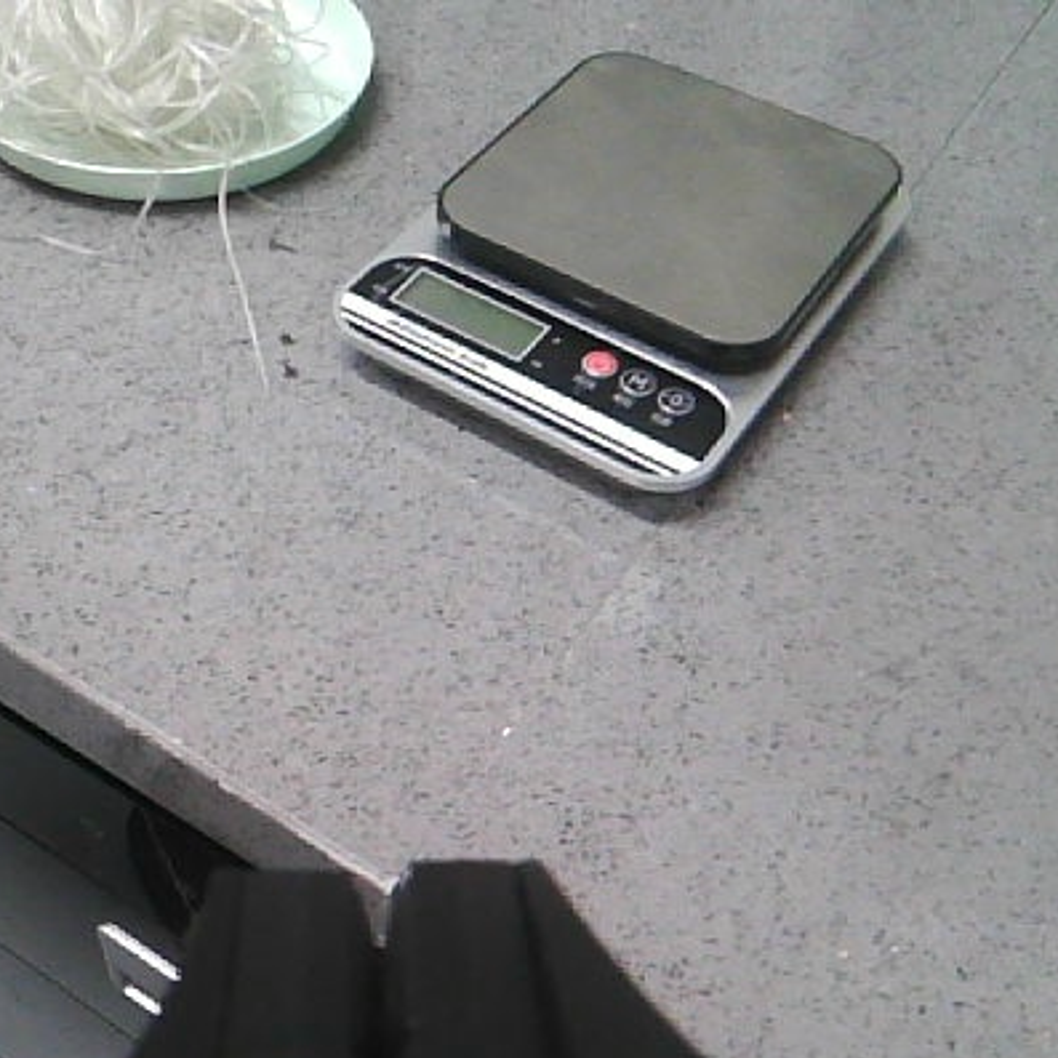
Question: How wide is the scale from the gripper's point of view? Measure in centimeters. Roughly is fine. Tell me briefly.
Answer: 14 cm or so.

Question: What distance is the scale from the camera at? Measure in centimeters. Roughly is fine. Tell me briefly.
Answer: Somewhere near 46 cm.

